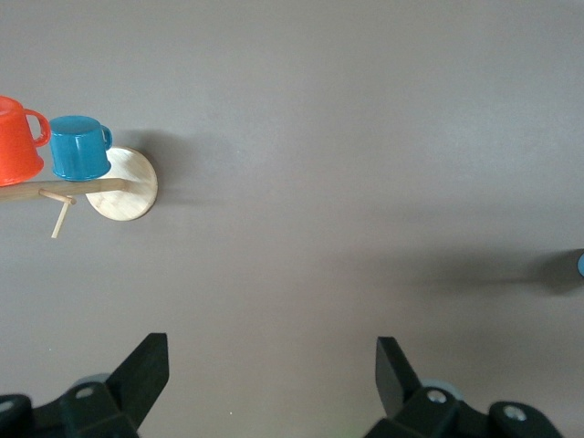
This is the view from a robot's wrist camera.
Q: From where the camera sits, does pixel <256, 404> lie nearer than pixel <338, 53>?
A: no
Q: Pixel <256, 404> and pixel <538, 258>: distance (inches)? Digits only.
A: 22.9
Q: Checking: how far is pixel <538, 258> from my camera right now (inches)? Digits only.
A: 24.1
Q: Work out how far pixel <100, 79> is from the camera's viewpoint. Report lengths in inches. Digits only.
A: 23.5
Q: From this vantage point, how far off is pixel <150, 336> (inches)? Digits only.
A: 5.8
Q: Is pixel <484, 19> more than 40 inches from where the picture was taken?
A: no
